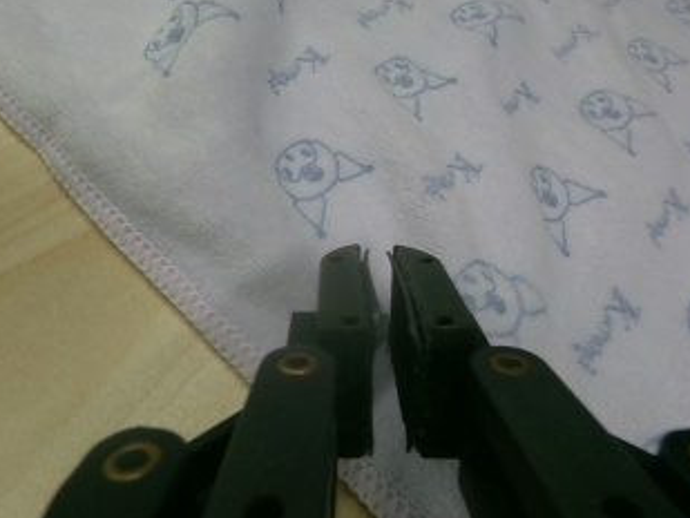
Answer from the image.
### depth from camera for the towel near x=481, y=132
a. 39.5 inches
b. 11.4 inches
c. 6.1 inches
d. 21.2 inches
c

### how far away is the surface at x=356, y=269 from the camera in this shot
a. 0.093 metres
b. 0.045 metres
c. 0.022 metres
a

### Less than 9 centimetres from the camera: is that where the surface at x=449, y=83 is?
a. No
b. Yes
a

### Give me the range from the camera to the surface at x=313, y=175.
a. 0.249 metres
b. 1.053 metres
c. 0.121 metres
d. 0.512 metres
c

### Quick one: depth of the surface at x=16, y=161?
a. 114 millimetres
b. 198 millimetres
a

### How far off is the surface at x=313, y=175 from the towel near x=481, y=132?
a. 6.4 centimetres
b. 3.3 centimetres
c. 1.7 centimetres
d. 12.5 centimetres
a

